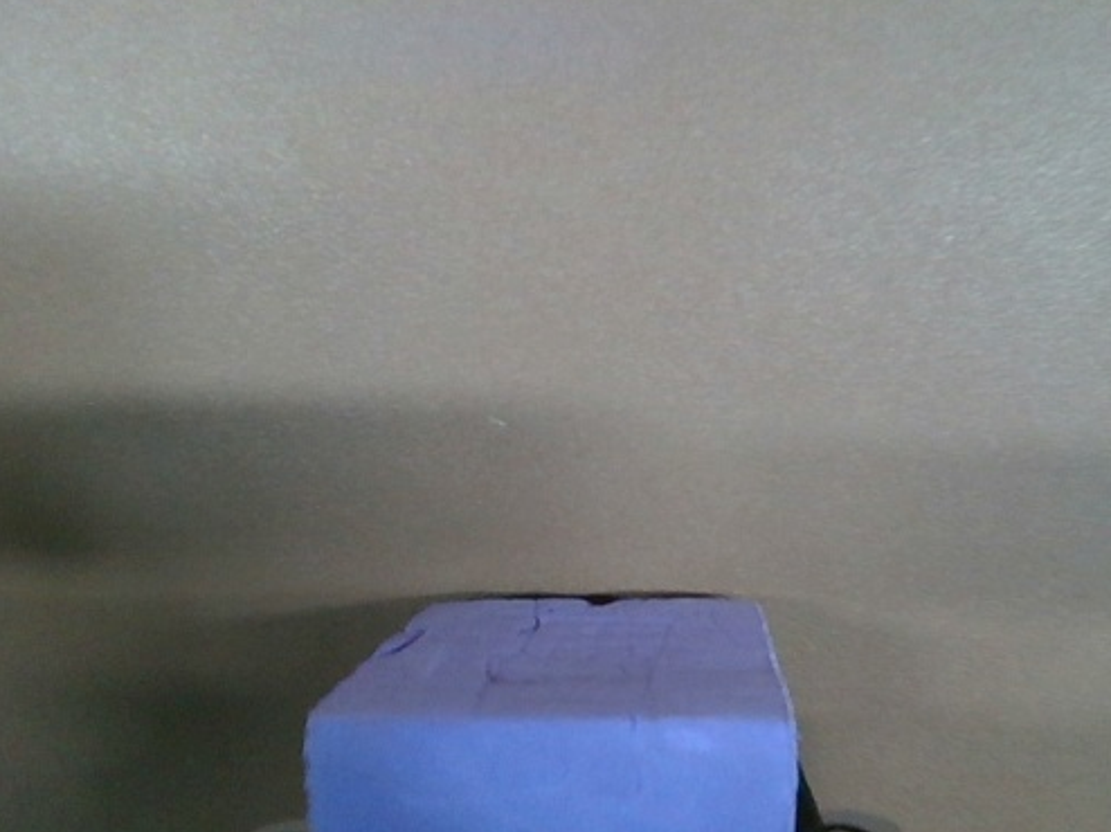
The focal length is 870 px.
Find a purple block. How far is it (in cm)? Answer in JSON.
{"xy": [556, 783], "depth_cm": 10.5}
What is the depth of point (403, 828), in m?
0.105
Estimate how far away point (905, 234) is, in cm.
16.2
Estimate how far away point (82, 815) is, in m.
0.178
